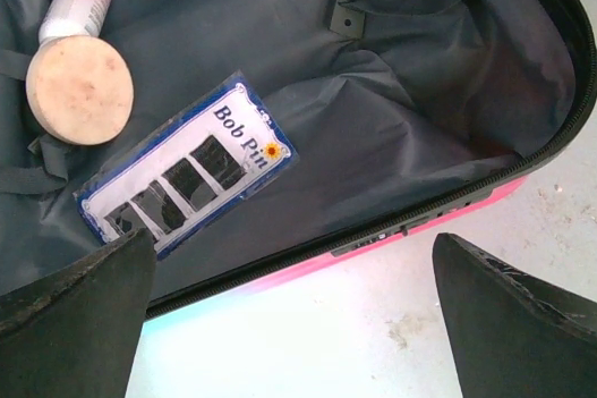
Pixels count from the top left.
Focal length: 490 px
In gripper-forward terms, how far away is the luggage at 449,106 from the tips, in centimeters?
19.6 centimeters.
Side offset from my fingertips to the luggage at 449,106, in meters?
0.118 meters right.
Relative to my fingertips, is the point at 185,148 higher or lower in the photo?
Higher.
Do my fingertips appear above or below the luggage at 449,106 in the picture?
Below.
